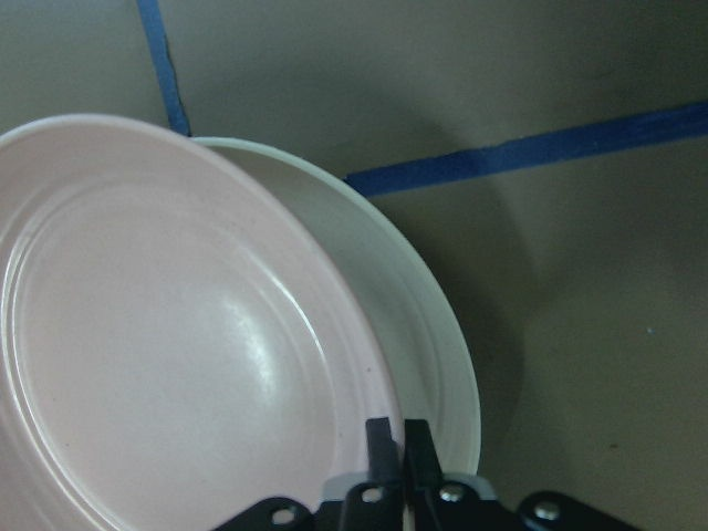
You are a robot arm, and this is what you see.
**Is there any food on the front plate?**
No, the front plate is empty.

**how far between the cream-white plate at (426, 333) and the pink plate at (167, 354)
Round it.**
roughly 9 cm

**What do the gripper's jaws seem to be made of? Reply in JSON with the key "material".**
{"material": "metal"}

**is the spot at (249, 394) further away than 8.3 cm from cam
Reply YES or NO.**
YES

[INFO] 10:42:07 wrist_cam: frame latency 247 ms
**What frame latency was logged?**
247 ms

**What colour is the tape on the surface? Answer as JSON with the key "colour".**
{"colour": "blue"}

